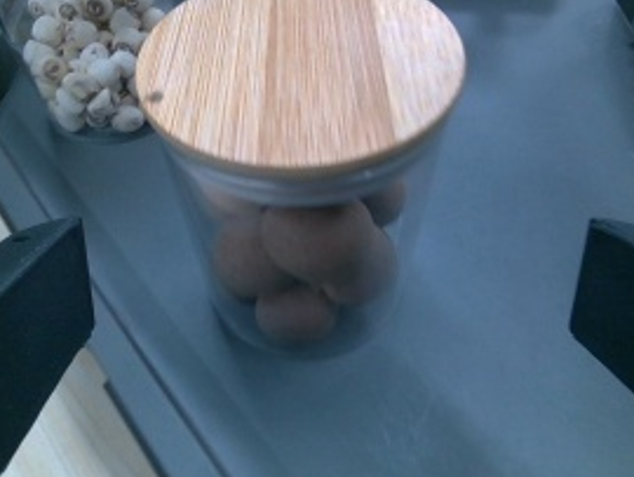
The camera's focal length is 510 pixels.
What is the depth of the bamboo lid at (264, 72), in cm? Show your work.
True size ≈ 6.5 cm
Edge pixels: (137, 72), (463, 72)
Size in pixels = 463 - 137 = 326 px
Distance = focal length * true size / size in pixels = 510 * 6.5 / 326 = 10.2 cm
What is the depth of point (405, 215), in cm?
11.6
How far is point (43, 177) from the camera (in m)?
0.20
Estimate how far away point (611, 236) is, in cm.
8.5
